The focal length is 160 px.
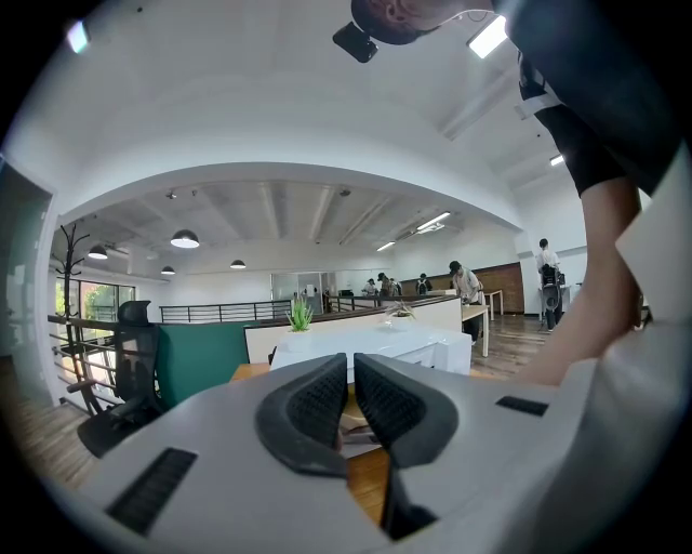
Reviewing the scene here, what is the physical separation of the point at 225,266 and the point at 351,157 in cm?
558.6

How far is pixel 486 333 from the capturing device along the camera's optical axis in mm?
1900

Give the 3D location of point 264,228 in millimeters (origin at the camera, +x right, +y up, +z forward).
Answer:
(-2650, 1544, 4844)

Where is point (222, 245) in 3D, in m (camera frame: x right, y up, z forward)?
(-4.317, 1.096, 4.829)

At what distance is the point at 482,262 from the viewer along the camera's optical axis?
382.1 cm

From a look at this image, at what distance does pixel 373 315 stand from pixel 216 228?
5512 mm

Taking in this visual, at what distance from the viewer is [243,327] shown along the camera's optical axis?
776 mm

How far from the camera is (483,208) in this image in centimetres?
186.6

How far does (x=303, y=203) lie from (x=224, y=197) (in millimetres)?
1917

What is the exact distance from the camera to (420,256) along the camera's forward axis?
216.46 inches

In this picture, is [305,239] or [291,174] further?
[305,239]

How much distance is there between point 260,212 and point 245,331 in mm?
4174

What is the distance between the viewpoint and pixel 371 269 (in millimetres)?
5729

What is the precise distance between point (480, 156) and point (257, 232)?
618.4 centimetres

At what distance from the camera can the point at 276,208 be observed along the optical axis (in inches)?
154.14

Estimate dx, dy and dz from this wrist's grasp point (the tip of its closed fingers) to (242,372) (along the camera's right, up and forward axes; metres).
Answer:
(-0.530, -0.433, 0.562)

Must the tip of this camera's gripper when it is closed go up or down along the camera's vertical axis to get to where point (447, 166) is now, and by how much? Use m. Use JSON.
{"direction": "up", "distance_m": 1.514}

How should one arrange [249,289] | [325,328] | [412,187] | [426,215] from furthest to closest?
[249,289] > [426,215] > [412,187] > [325,328]

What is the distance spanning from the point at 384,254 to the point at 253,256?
4640 millimetres

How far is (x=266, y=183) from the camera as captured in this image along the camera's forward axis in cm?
292.3

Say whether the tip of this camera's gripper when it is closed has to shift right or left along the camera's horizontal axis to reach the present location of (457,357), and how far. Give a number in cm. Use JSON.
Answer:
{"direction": "right", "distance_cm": 25.1}

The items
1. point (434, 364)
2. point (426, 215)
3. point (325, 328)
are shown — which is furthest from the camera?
point (426, 215)

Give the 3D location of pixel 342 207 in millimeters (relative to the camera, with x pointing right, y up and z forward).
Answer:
(-111, 1867, 4186)

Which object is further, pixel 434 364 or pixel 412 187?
pixel 412 187

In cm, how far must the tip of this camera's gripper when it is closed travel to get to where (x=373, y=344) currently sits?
28.9

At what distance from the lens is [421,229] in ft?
14.113
